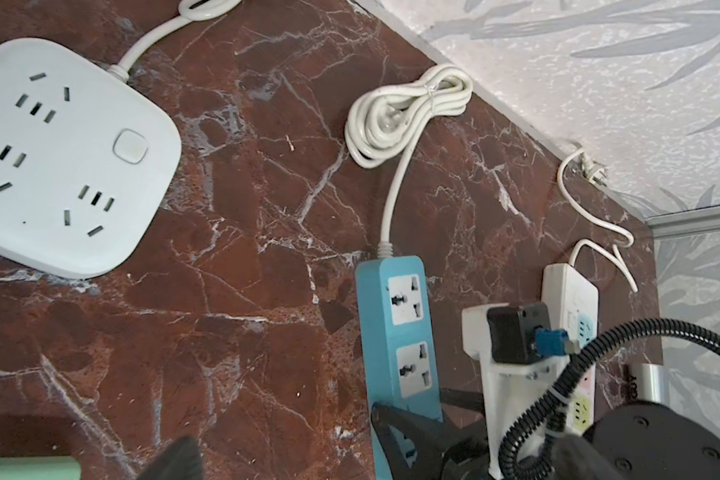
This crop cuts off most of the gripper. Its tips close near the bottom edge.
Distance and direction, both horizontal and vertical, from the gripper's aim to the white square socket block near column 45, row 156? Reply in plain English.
Needs 6.4 in to the left and 0.1 in up to point at the white square socket block near column 45, row 156.
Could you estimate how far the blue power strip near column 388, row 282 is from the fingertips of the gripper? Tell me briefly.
About 9.7 in straight-line.
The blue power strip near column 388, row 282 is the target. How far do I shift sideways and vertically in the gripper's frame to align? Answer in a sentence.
To line the gripper up with the blue power strip near column 388, row 282 in its own frame, it should move 0.4 in to the right and 4.6 in down.
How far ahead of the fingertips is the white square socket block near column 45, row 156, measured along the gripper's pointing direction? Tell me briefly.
6.0 in in the pointing direction.
